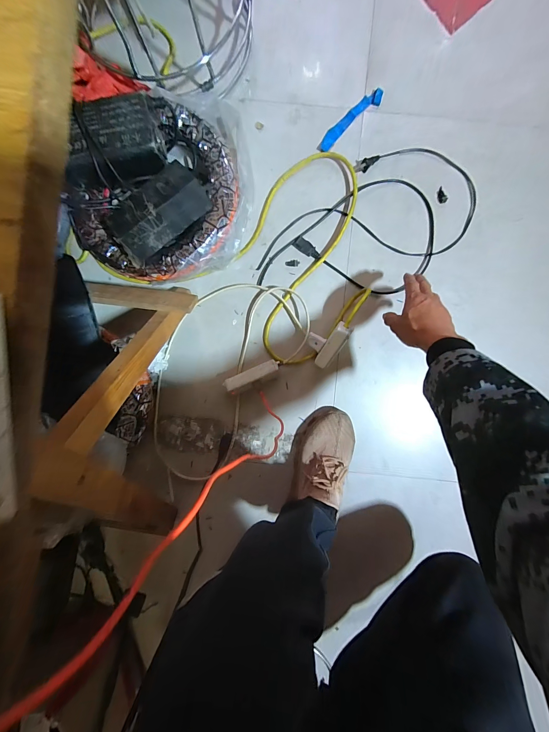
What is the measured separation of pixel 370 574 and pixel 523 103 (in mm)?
1122

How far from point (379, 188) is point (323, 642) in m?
1.009

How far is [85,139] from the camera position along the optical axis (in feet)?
1.643

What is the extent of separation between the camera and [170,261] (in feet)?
1.883

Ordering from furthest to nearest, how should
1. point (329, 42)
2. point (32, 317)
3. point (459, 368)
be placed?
1. point (329, 42)
2. point (459, 368)
3. point (32, 317)

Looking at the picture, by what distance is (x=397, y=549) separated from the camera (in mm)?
674

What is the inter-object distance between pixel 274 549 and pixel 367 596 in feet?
1.430

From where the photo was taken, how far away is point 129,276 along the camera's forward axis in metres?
0.611

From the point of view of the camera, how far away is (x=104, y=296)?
52.5 centimetres

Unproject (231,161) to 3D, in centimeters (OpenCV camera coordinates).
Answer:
(-8.5, -40.4, 56.7)

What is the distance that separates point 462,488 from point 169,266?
59.3 cm

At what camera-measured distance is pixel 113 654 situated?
549 millimetres

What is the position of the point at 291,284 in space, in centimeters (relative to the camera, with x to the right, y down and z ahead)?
(3.8, -18.0, 63.3)

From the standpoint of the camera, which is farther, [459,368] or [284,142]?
[284,142]

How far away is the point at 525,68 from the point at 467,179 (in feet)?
0.958

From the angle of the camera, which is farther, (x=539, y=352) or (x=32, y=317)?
(x=539, y=352)

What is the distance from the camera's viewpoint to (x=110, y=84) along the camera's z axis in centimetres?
54.5

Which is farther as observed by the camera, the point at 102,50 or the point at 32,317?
the point at 102,50

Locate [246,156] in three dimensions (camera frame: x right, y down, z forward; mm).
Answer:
(-56, -423, 579)

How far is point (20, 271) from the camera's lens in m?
0.098

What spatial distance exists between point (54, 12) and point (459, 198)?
739 mm

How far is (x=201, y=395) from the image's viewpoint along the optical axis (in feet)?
2.162

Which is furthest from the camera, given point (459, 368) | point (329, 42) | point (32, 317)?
point (329, 42)
